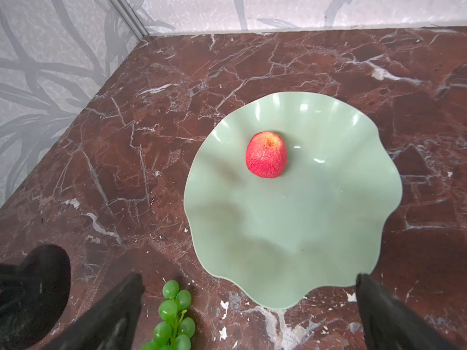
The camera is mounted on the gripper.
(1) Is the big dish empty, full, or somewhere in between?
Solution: It is mostly empty, with just a single red fruit in it.
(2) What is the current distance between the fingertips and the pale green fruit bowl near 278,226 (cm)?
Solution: 17.6 centimetres
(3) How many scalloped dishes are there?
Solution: One.
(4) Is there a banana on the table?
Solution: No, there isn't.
